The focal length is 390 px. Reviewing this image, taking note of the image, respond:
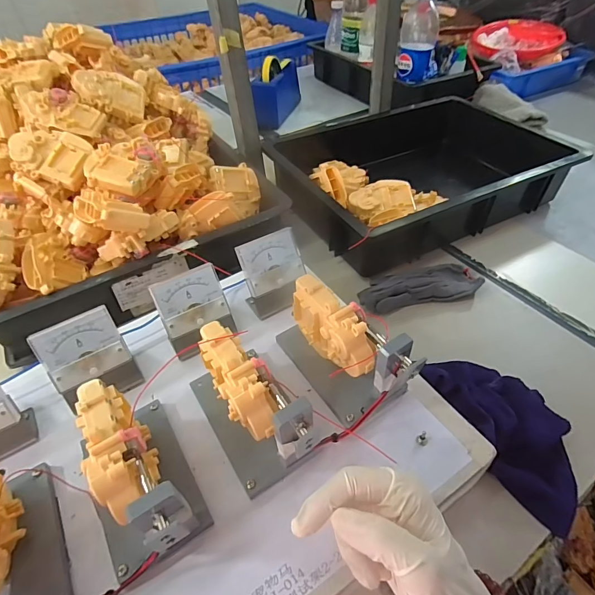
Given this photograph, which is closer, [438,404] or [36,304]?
[438,404]

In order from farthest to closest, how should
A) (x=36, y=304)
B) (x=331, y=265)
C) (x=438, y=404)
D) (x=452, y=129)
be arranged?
(x=452, y=129), (x=331, y=265), (x=36, y=304), (x=438, y=404)

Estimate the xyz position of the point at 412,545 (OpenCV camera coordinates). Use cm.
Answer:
(6.2, 13.3, 21.0)

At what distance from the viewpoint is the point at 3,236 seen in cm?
43.6

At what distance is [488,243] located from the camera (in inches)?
27.39

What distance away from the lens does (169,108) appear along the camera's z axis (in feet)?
2.109

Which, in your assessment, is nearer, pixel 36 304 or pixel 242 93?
pixel 36 304

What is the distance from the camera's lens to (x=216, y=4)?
1.643ft

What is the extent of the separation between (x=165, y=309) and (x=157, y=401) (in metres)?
0.086

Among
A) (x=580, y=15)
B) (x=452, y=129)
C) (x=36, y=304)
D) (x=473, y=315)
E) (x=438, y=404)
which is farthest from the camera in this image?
(x=580, y=15)

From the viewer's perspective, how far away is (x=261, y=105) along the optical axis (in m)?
0.851

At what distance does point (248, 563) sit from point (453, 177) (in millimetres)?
701

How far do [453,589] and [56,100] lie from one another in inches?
26.69

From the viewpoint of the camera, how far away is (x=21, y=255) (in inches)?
17.78

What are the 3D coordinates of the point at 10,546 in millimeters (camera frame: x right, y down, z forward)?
(-201, 174, 276)

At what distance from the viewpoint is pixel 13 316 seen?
43.2 centimetres

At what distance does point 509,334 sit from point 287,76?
81.0cm

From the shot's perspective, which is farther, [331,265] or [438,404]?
[331,265]

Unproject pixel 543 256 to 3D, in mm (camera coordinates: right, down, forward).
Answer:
(404, -68, 633)

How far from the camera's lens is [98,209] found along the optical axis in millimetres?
418

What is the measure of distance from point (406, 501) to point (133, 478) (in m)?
0.171

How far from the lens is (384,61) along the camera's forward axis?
67.8 cm

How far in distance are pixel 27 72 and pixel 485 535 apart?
822 mm
